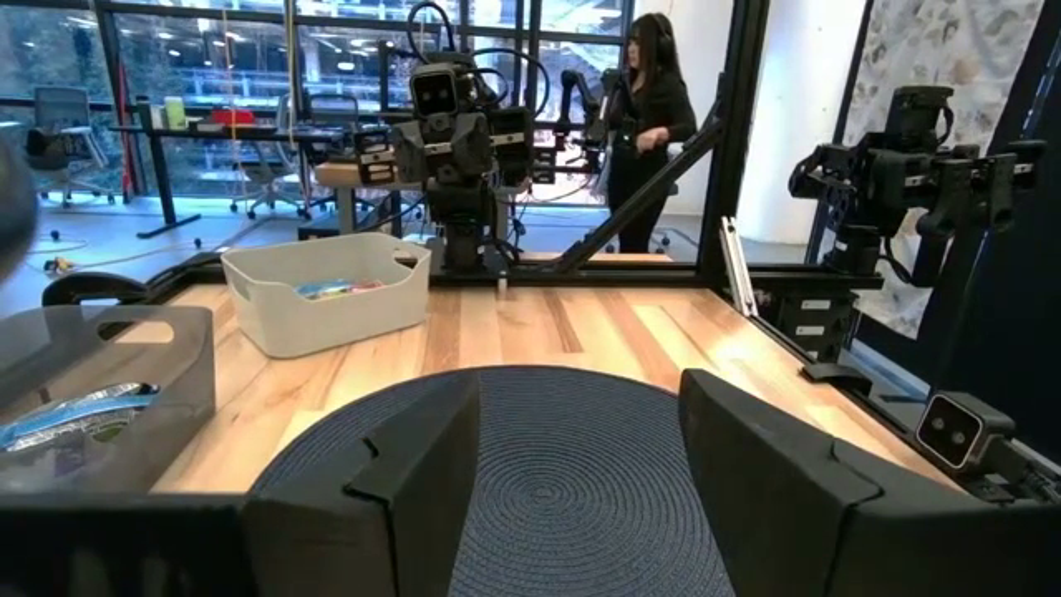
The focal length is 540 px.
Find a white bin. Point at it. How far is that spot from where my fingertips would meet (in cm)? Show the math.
Where the fingertips would meet: at (584, 398), depth ≈ 11.0 cm
White bin: at (295, 325), depth ≈ 52.0 cm
Forward = object depth - fingertip depth = 52.0 - 11.0 = 41.0 cm
Right of the fingertips ≈ -24.2 cm
Down from the fingertips ≈ 0.2 cm
Distance = √(forward² + right² + down²) = √(41.0² + (-24.2)² + 0.2²) = 47.6 cm
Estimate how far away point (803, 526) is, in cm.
6.5
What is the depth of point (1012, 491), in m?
0.387
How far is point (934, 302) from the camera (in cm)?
207.8
